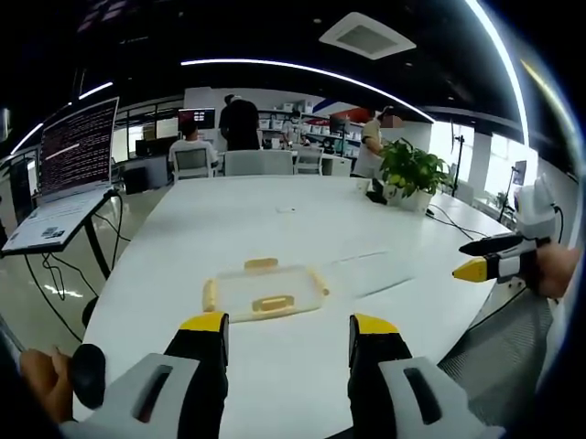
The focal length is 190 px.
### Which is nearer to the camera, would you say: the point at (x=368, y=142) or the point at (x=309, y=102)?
the point at (x=368, y=142)

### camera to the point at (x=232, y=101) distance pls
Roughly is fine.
2.1 m

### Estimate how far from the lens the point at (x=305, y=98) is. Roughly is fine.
5.1 m

